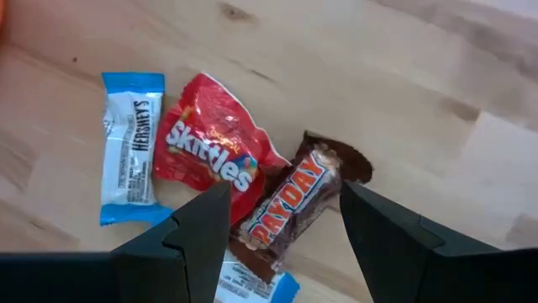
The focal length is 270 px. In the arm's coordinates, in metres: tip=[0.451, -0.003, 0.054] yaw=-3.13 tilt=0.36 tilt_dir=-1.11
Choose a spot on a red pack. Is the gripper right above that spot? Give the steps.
Red pack: at (213, 160)
Where the gripper would land: (298, 182)
Error right in the image ≈ -0.046 m
Error up in the image ≈ 0.011 m
Image right, in the arm's axes = (cos(yaw), sin(yaw)) = (cos(-3.13), sin(-3.13)) = (-1.000, -0.012)
Image up, in the arm's axes = (-sin(yaw), cos(yaw)) = (0.012, -1.000)
Move = error right × image right + error up × image up = -0.046 × (-1.000, -0.012) + 0.011 × (0.012, -1.000) = (0.046, -0.010) m
Goal = tip + move = (0.451, -0.003) + (0.046, -0.010) = (0.497, -0.013) m
Length of the move = √(0.046² + (-0.010)²) = 0.047 m
Lined up (within 0.02 m)? 0.047 ≥ 0.02, so no
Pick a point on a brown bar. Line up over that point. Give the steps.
Brown bar: at (289, 202)
Where the gripper would land: (298, 182)
Error right in the image ≈ -0.005 m
Error up in the image ≈ -0.011 m
Image right, in the arm's axes = (cos(yaw), sin(yaw)) = (cos(-3.13), sin(-3.13)) = (-1.000, -0.012)
Image up, in the arm's axes = (-sin(yaw), cos(yaw)) = (0.012, -1.000)
Move = error right × image right + error up × image up = -0.005 × (-1.000, -0.012) + (-0.011) × (0.012, -1.000) = (0.005, 0.011) m
Goal = tip + move = (0.451, -0.003) + (0.005, 0.011) = (0.456, 0.008) m
Length of the move = √(0.005² + 0.011²) = 0.012 m
Already lined up (within 0.02 m)? 0.012 < 0.02, so yes
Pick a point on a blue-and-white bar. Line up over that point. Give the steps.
Blue-and-white bar: at (130, 147)
Where the gripper would land: (298, 182)
Error right in the image ≈ -0.096 m
Error up in the image ≈ 0.017 m
Image right, in the arm's axes = (cos(yaw), sin(yaw)) = (cos(-3.13), sin(-3.13)) = (-1.000, -0.012)
Image up, in the arm's axes = (-sin(yaw), cos(yaw)) = (0.012, -1.000)
Move = error right × image right + error up × image up = -0.096 × (-1.000, -0.012) + 0.017 × (0.012, -1.000) = (0.096, -0.016) m
Goal = tip + move = (0.451, -0.003) + (0.096, -0.016) = (0.547, -0.019) m
Length of the move = √(0.096² + (-0.016)²) = 0.097 m
Already lined up (within 0.02 m)? 0.097 ≥ 0.02, so no
